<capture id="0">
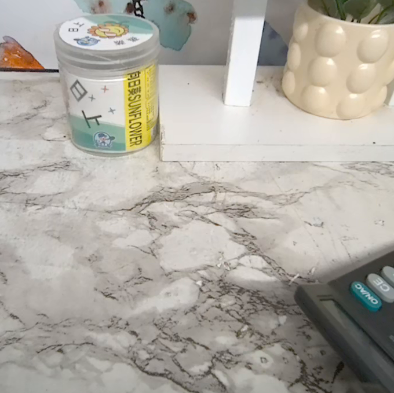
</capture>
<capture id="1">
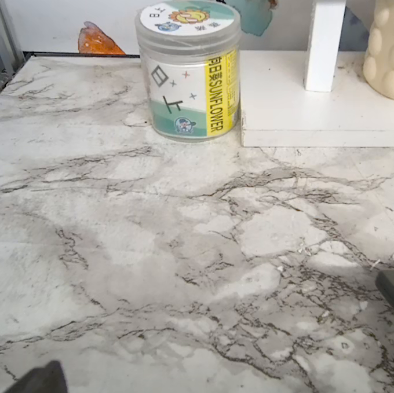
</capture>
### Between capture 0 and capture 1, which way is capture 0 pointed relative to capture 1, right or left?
right

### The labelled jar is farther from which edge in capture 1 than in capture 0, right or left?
left

